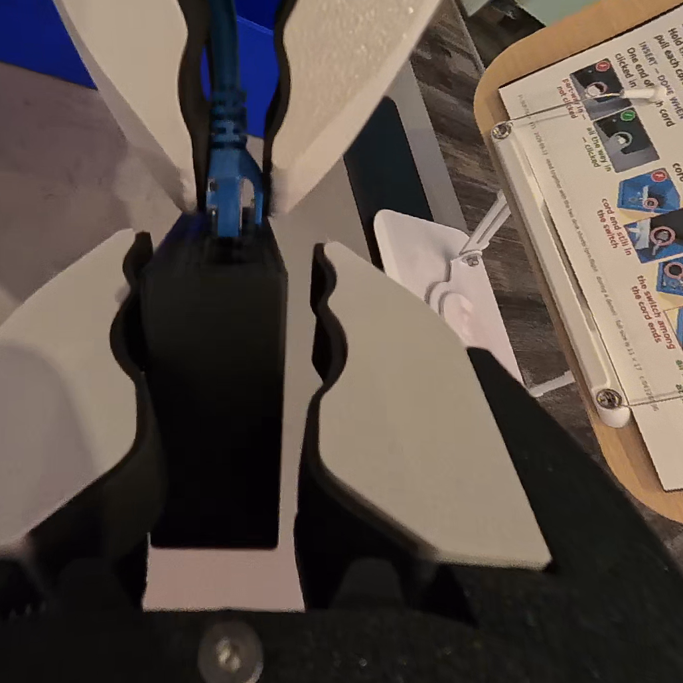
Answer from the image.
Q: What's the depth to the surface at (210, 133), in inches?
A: It's 4.2 in away.
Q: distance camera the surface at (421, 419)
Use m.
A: 0.084 m or so.
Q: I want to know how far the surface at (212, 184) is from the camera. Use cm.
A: Its depth is about 10.9 cm.
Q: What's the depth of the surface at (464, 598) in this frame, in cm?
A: The camera is 6.5 cm from the surface at (464, 598).
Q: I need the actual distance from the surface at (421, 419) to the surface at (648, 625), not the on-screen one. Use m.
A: 0.032 m
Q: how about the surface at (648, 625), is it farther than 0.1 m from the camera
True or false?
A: false
